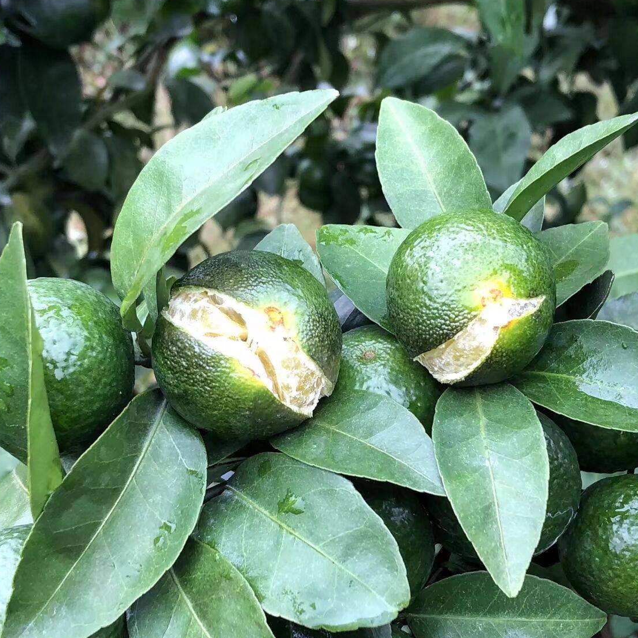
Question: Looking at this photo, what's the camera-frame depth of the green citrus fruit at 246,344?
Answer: 12.5 inches

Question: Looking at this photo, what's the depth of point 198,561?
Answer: 12.6 inches

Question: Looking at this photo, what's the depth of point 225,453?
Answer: 13.5 inches

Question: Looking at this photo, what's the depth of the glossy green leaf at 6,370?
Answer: 12.3 inches

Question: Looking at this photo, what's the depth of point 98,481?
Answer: 12.1 inches

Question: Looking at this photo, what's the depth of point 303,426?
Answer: 13.3 inches

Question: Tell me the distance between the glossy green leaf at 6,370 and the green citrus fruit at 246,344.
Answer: 2.5 inches

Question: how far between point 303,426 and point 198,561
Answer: 1.9 inches

